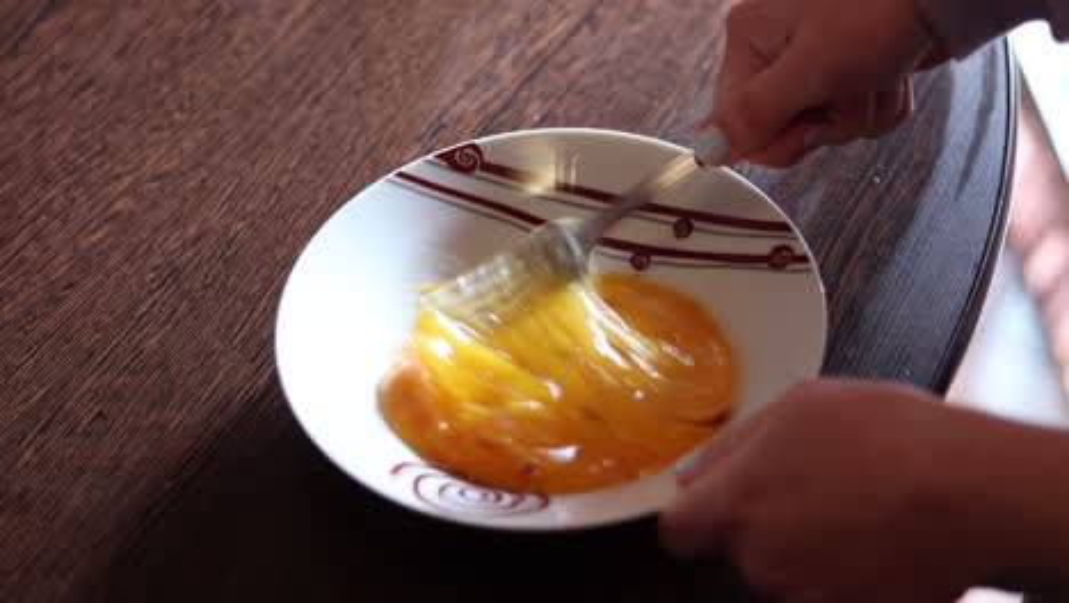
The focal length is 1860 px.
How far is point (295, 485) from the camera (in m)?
0.653
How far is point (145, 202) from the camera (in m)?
0.762
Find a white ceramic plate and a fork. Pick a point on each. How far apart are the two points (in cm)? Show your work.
White ceramic plate: pixel (492, 218), depth ≈ 74.0 cm
Fork: pixel (558, 247), depth ≈ 71.5 cm
Offset across the image ≈ 2.9 cm
Depth offset = 74.0 − 71.5 = 2.5 cm
Total distance = √(offset across the image² + depth offset²) = √(2.9² + 2.5²) = 3.8 cm
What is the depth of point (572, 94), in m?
0.787
